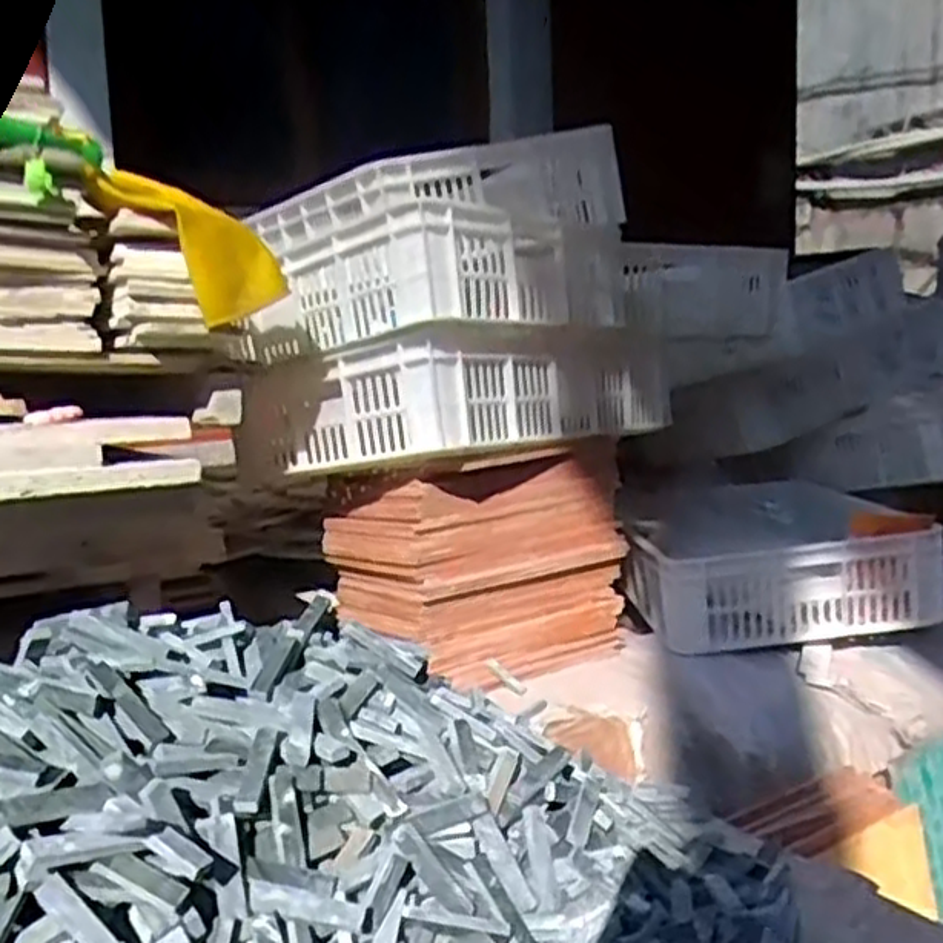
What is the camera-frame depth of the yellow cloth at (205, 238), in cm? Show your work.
Edges: (101, 169), (241, 322)
Real span across the view ≈ 20.8 cm
Span in the image = sqrt((241 - 101)^2 + (322 - 169)^2) = 207 px
Focal length ≈ 970 px
Distance = focal length * real span / span in the image = 970 * 20.8 / 207 = 97.5 cm
